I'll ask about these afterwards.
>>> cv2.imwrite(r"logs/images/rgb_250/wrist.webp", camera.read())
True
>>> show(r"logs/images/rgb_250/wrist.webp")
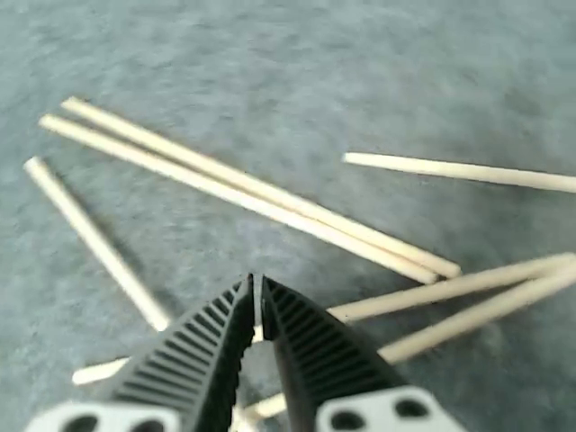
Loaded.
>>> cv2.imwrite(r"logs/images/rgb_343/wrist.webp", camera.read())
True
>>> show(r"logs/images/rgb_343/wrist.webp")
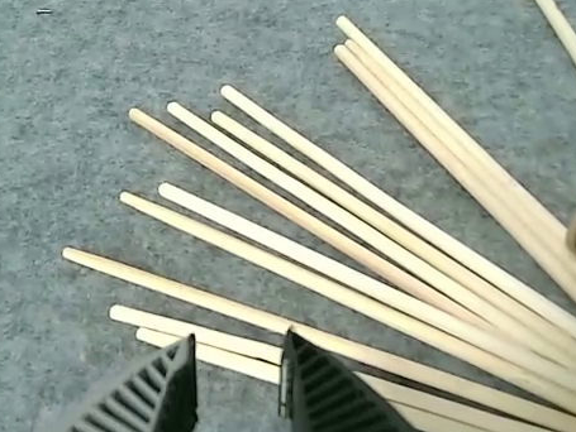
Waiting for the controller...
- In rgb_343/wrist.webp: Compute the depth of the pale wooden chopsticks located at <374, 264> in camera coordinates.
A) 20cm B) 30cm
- A) 20cm
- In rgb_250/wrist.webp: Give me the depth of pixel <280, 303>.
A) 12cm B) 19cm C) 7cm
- A) 12cm
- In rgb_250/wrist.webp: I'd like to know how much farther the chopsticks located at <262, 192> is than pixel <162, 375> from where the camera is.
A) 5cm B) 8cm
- B) 8cm
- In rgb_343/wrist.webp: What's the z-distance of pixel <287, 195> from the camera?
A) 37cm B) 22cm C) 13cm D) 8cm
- B) 22cm
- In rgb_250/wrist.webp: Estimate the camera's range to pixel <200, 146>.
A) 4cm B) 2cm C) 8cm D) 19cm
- D) 19cm
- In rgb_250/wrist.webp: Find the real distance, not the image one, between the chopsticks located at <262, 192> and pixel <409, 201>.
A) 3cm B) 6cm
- B) 6cm
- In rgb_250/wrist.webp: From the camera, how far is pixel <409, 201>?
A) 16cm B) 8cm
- A) 16cm
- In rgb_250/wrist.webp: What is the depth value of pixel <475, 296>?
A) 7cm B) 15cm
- B) 15cm
